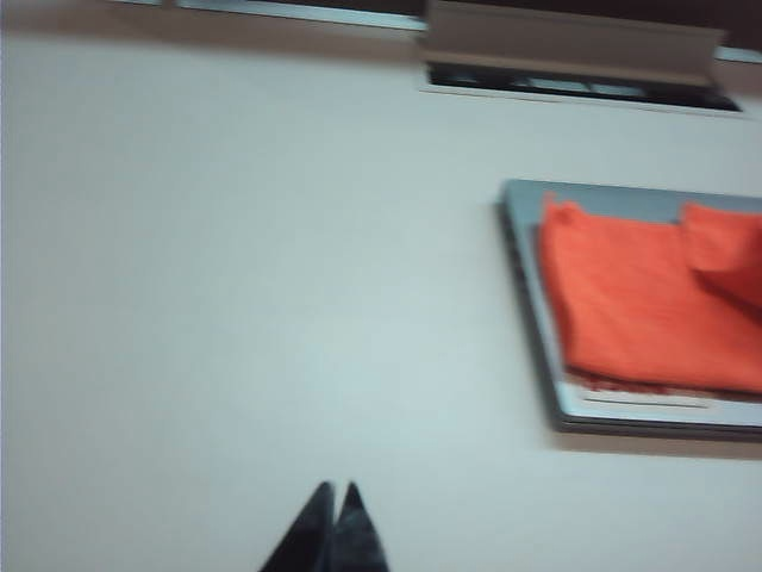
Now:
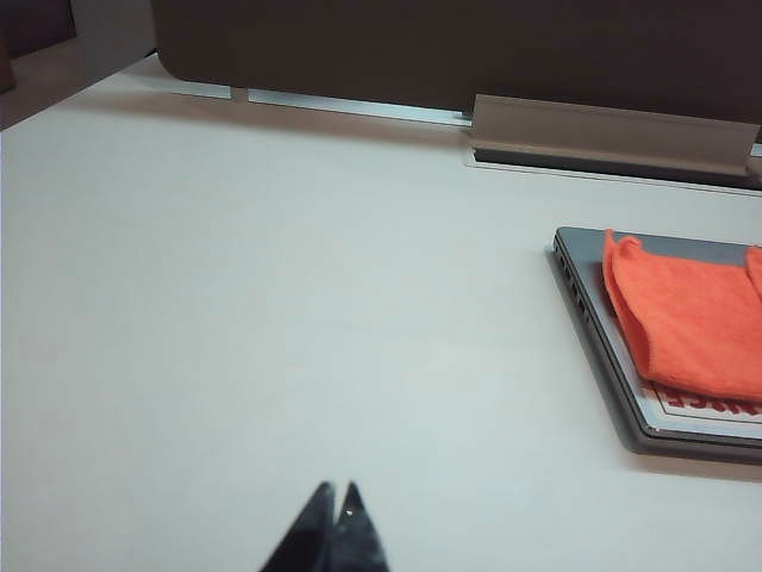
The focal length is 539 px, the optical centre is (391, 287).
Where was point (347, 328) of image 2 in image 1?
[293, 313]
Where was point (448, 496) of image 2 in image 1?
[385, 491]
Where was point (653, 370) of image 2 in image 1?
[574, 357]
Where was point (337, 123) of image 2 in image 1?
[279, 34]
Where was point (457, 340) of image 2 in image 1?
[400, 320]
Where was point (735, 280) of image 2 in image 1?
[668, 242]
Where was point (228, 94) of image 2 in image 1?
[157, 1]
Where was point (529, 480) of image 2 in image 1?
[458, 469]
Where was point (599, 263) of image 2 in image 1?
[539, 229]
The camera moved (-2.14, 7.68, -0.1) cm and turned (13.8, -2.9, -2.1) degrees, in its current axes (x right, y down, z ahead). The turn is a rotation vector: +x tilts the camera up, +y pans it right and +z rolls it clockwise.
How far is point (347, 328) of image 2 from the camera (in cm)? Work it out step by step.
Match in image 1: (293, 313)
Lens distortion: small
Without the rotation = (293, 313) rotated by (-13.8, 2.9, 2.1) degrees = (314, 443)
Parallax in y = 443 - 328 = 115 px
Pixels from centre = 443 - 287 = 156 px
Depth = (focal length * move down - pixels from centre * move ahead) / parallax = (539 * 7.68 - 156 * (-0.1)) / 115 = (4139.52 - (-15.6)) / 115 = 4155.12 / 115 = 36.1 cm
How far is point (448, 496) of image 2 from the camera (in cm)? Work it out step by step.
Match in image 1: (385, 491)
Lens distortion: small
Without the rotation = (385, 491) rotated by (-13.8, 2.9, 2.1) degrees = (402, 658)
Parallax in y = 658 - 496 = 162 px
Pixels from centre = 658 - 287 = 371 px
Depth = (focal length * move down - pixels from centre * move ahead) / parallax = (539 * 7.68 - 371 * (-0.1)) / 162 = (4139.52 - (-37.1)) / 162 = 4176.62 / 162 = 25.8 cm
